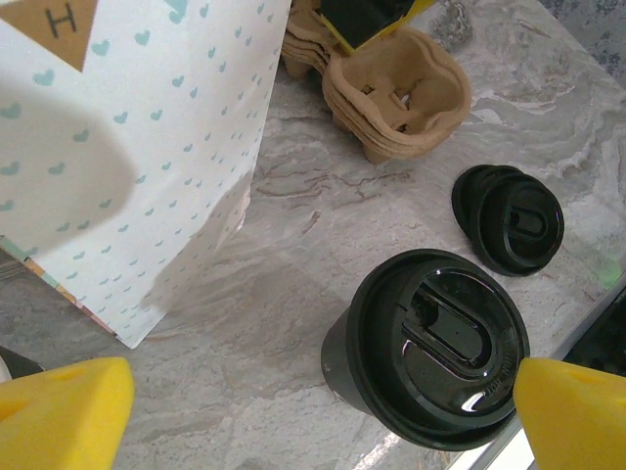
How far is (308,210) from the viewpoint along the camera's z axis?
308 millimetres

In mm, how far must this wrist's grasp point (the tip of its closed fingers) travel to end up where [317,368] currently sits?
180

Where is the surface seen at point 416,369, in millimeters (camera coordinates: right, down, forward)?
(39, 54, 153)

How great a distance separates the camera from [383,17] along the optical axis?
0.766ft

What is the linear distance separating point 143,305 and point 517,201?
286mm

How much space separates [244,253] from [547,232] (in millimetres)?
250

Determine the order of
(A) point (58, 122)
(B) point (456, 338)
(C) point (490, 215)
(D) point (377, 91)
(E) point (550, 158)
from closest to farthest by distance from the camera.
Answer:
(A) point (58, 122) → (B) point (456, 338) → (C) point (490, 215) → (D) point (377, 91) → (E) point (550, 158)

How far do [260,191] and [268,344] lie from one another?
0.384ft

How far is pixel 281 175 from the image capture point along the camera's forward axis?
0.313 m

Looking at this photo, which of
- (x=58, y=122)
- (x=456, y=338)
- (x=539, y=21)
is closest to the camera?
(x=58, y=122)

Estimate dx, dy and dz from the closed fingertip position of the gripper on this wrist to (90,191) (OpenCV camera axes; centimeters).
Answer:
(-6.2, -4.7, 0.9)

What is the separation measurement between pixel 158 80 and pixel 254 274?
0.193m

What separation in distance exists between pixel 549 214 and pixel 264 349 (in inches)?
10.11

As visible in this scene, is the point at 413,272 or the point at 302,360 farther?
the point at 302,360

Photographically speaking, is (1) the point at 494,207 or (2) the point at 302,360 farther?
(1) the point at 494,207

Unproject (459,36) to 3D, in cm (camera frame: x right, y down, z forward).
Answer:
(16.4, -23.0, 44.1)

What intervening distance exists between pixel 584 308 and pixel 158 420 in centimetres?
35.5

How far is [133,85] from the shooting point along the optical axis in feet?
0.294

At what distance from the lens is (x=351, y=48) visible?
0.265 m

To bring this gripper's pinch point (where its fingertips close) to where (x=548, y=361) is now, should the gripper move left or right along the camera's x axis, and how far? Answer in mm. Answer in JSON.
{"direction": "right", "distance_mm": 50}

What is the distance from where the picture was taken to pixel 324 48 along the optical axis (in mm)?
297

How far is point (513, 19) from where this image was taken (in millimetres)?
482

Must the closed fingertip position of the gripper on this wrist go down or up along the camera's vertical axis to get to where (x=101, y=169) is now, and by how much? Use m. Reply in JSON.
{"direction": "up", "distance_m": 0.052}

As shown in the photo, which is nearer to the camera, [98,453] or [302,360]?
[98,453]

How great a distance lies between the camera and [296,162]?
0.321 metres

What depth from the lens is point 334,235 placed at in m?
0.305

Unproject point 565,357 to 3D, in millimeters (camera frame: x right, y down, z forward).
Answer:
(206, 101, 315)
